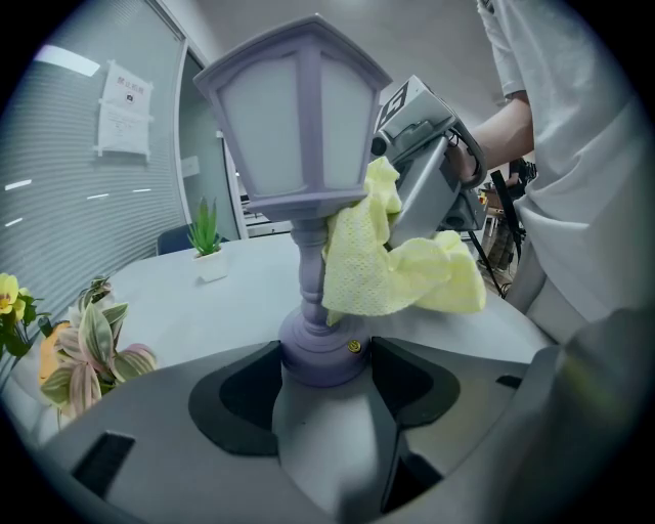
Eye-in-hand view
Given the pale grey table at pixel x=205, y=308 and the white pot at pixel x=212, y=267, return the one farther from the camera. Answer: the white pot
What's nearer the camera in this picture, pixel x=392, y=150 or pixel x=282, y=266? Answer: pixel x=392, y=150
Does pixel x=431, y=154 fall at a range of less than 3 centimetres from the camera? Answer: no
what is distance of pixel x=403, y=385 to the camera
Use cm. Answer: 5.7 centimetres
Range to pixel x=446, y=329, in cm? Answer: 11.9 centimetres
